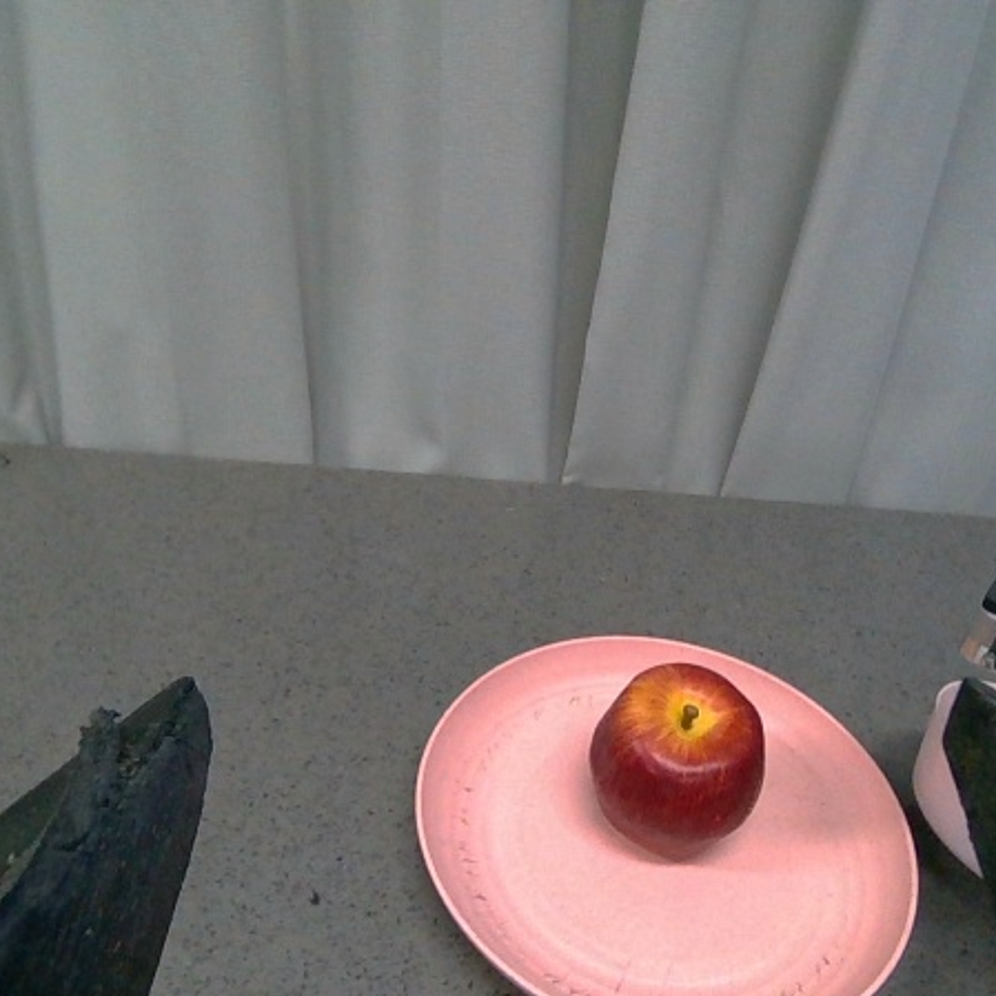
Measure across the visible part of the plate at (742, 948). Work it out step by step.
Physical size ≈ 22.4 cm
Opposite edges: (422, 763), (911, 926)
Size in the image = √((911 − 422)² + (926 − 763)²) = 515 px
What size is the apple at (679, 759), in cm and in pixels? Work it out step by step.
Physical size ≈ 8.3 cm
Opposite edges: (627, 838), (729, 684)
Size in the image = √((729 − 627)² + (838 − 684)²) = 185 px
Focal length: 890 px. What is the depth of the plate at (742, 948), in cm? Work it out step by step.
Depth = focal length × physical size ÷ size in the image = 890 × 22.4 ÷ 515 = 38.7 cm
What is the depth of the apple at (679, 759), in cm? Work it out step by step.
Depth = focal length × physical size ÷ size in the image = 890 × 8.3 ÷ 185 = 39.9 cm
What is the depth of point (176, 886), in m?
0.091
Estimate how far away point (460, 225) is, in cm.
60.5
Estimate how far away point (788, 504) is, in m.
0.711
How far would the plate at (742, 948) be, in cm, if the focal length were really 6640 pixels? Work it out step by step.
Depth = focal length × physical size ÷ size in the image = 6640 × 22.4 ÷ 515 = 288.8 cm
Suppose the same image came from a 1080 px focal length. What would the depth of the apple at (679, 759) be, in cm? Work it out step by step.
Depth = focal length × physical size ÷ size in the image = 1080 × 8.3 ÷ 185 = 48.5 cm
